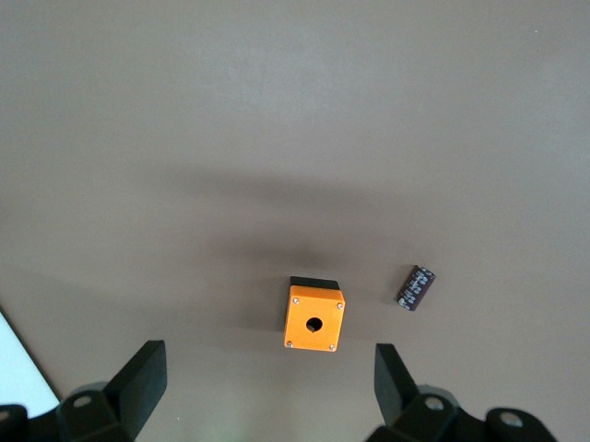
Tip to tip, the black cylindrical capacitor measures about 6.2 centimeters.
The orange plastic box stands 6.2 centimeters high.
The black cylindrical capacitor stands 2.9 centimeters high.
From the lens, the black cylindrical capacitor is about 50.4 centimeters away.
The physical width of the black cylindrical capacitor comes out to 3.0 centimeters.
